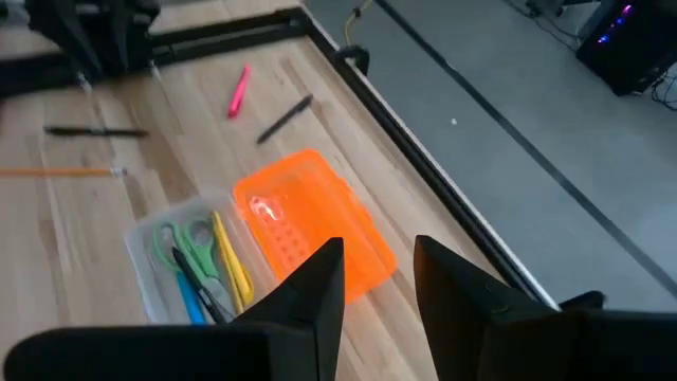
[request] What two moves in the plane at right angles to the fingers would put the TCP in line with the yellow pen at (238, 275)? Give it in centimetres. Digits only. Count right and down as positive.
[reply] -14.0, +18.6
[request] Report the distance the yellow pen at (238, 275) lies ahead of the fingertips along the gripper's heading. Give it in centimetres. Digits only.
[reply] 25.5
